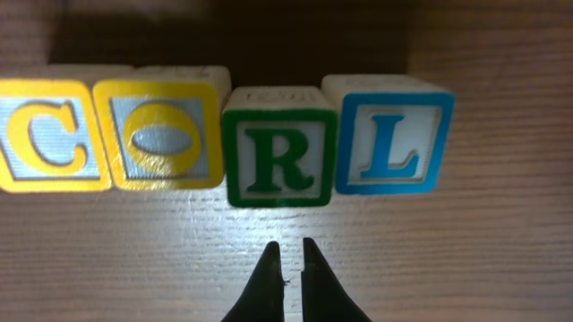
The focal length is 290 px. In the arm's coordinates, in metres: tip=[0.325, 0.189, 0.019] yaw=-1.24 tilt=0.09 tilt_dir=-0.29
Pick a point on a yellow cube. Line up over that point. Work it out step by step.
Yellow cube: at (159, 103)
Where the gripper would land: (279, 218)
Offset right in the image ≈ -0.030 m
Offset up in the image ≈ 0.054 m
Image right, in the arm's axes = (cos(yaw), sin(yaw)) = (cos(-1.24), sin(-1.24)) = (0.325, -0.946)
Image up, in the arm's axes = (-sin(yaw), cos(yaw)) = (0.946, 0.325)
Move = offset right × image right + offset up × image up = -0.030 × (0.325, -0.946) + 0.054 × (0.946, 0.325) = (0.041, 0.046) m
New position = tip + move = (0.325, 0.189) + (0.041, 0.046) = (0.366, 0.235) m
Length of the move = √(0.041² + 0.046²) = 0.062 m
Lined up before the move (within 0.02 m)? 0.062 ≥ 0.02, so no
